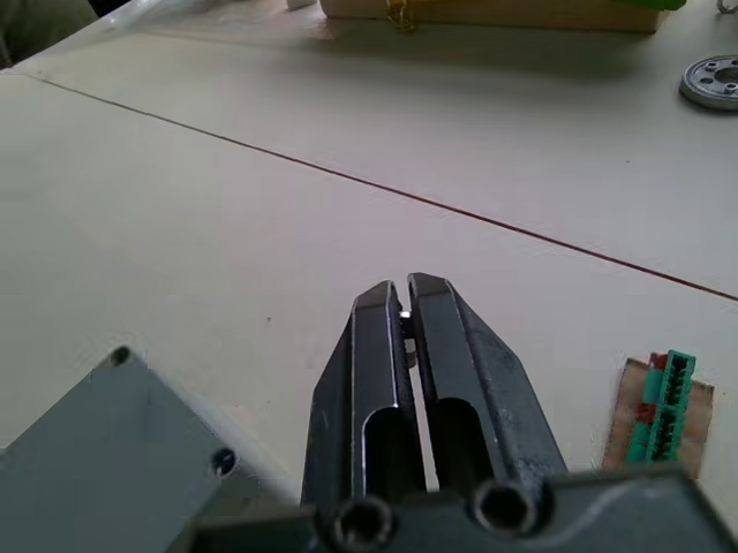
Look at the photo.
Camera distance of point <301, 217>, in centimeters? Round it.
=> Point <301, 217> sits about 27 cm away.
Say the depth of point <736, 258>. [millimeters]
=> I'd estimate 198 mm.
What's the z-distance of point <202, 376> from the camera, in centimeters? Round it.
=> 21 cm from the camera.
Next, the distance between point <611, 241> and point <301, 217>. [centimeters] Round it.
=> I get 17 cm.
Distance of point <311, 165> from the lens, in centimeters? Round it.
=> Estimated at 30 cm.
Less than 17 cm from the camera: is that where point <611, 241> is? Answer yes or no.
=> no
